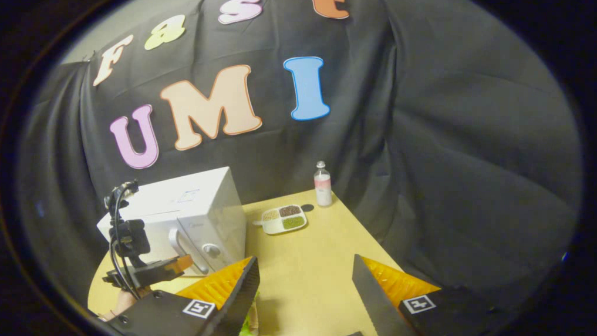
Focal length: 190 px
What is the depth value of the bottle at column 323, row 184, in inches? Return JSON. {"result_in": 26.5}
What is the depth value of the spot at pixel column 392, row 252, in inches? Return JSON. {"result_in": 38.2}
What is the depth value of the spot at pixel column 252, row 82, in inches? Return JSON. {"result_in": 24.5}
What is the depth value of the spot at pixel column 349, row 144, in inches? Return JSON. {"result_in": 31.8}
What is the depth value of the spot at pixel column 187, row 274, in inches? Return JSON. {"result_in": 16.1}
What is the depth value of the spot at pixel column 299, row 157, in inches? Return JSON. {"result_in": 30.6}
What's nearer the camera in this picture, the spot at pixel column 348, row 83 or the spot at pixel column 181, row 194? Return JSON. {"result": "spot at pixel column 181, row 194"}
